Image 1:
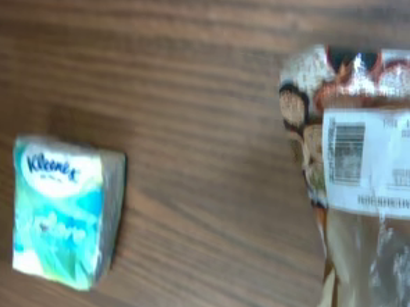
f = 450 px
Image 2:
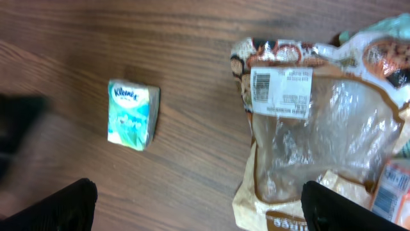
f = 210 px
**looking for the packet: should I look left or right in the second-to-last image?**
Left.

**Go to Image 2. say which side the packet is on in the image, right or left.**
Left.

